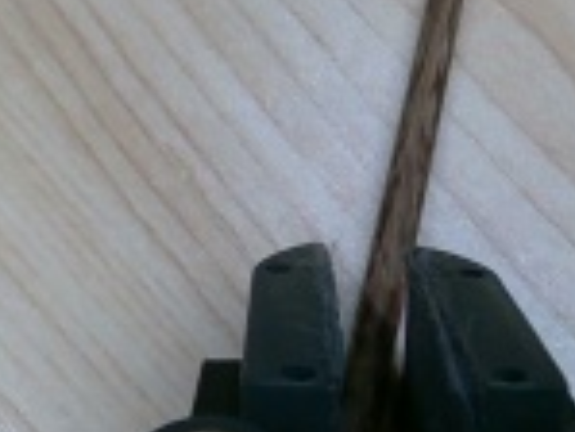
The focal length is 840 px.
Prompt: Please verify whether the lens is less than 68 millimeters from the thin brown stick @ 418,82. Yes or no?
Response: no

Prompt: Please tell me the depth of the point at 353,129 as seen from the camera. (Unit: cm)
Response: around 12.7 centimeters

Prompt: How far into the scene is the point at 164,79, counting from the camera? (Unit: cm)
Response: around 13.1 centimeters

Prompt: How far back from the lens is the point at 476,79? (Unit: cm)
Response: around 13.2 centimeters

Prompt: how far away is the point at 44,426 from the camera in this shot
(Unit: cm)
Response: around 10.7 centimeters

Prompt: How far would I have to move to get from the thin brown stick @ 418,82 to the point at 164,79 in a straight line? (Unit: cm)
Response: around 3.9 centimeters

